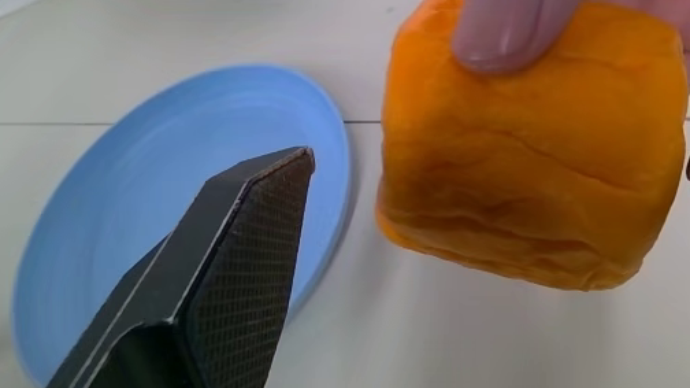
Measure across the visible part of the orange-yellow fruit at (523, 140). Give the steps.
Physical size ≈ 5.3 cm
Endpoints: (382, 129), (683, 154)
Size in the image = √((683 - 382)² + (154 - 129)²) = 302 px
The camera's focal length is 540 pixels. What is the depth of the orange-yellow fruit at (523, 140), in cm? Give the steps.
Distance from the camera = focal length · physical size / size in the image = 540 · 5.3 / 302 = 9.5 cm
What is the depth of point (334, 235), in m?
0.260
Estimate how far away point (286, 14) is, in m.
0.394
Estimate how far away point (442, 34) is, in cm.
9.5
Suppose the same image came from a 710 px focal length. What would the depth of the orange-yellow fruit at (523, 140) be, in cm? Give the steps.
Distance from the camera = focal length · physical size / size in the image = 710 · 5.3 / 302 = 12.5 cm
